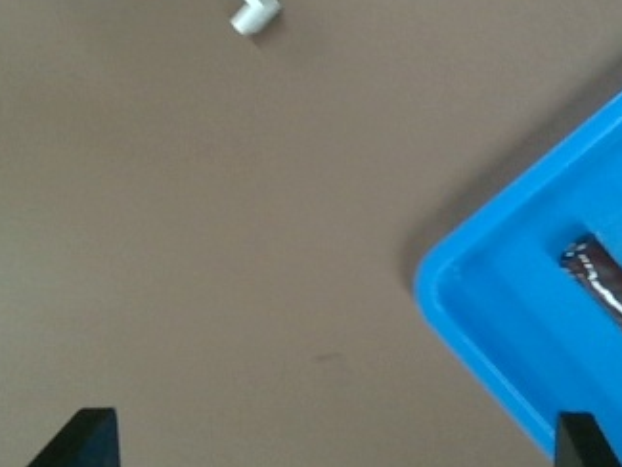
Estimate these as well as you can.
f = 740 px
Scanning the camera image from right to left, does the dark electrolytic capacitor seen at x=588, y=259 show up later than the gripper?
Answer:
no
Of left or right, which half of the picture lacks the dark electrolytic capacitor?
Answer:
left
